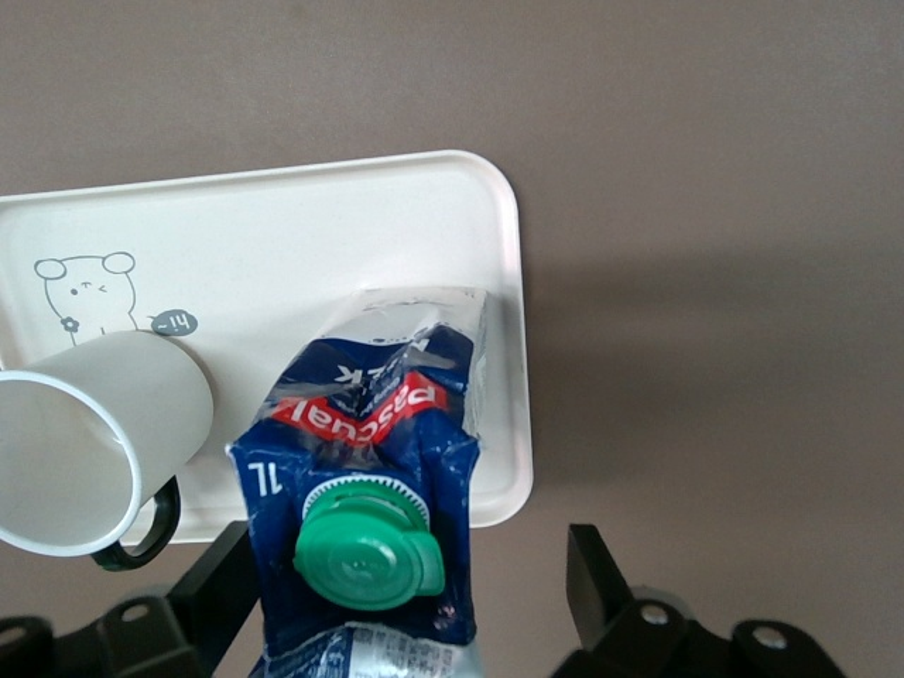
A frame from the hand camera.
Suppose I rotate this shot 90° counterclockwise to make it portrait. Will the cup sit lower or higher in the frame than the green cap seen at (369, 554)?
Lower
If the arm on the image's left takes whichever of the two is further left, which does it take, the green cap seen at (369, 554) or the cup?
The cup
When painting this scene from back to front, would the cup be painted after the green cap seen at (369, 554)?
No
